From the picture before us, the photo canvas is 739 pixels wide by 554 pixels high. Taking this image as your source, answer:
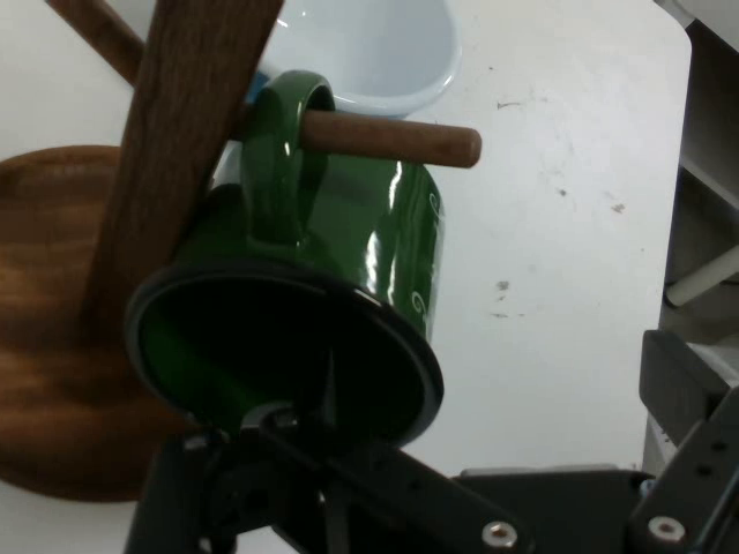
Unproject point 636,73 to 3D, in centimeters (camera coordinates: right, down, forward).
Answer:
(21.1, -16.1, 55.8)

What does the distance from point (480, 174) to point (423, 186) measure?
218mm

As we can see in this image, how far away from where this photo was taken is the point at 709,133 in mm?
1228

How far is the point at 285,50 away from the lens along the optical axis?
382 millimetres

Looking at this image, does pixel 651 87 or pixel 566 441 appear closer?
pixel 566 441

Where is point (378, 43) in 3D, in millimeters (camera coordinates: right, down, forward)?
(4, -127, 381)

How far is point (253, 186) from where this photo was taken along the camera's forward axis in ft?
0.561

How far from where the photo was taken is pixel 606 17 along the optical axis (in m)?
0.580

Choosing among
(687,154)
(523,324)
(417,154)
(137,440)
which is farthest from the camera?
(687,154)

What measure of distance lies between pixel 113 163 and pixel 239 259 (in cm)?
15.1

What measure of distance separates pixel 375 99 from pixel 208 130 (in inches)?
5.84

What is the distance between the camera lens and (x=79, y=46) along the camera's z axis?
33.3cm

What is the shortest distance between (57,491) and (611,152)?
1.333ft

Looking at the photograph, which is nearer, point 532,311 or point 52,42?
point 52,42

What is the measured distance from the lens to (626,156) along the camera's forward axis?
49.8 cm

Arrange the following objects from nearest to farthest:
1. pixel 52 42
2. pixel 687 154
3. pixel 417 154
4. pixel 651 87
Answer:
pixel 417 154
pixel 52 42
pixel 651 87
pixel 687 154

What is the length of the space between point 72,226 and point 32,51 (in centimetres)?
10.0

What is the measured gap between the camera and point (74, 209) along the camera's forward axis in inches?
11.00

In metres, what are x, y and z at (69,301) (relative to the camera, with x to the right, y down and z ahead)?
(-0.112, 0.010, 0.263)

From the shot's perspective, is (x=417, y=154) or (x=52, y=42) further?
(x=52, y=42)

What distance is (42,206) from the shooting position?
0.274 meters

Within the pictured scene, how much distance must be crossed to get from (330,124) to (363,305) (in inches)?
1.79

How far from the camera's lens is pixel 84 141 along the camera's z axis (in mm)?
310
